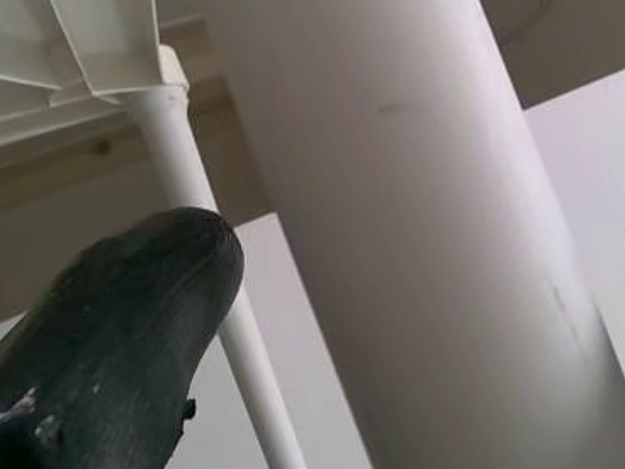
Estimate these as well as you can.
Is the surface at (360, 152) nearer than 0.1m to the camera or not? yes
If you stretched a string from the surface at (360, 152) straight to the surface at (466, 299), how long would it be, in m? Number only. 0.020
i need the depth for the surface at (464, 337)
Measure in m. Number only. 0.075
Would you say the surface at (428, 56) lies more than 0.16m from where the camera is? no
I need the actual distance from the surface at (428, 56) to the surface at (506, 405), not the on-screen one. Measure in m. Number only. 0.039
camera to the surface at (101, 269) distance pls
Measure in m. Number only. 0.077
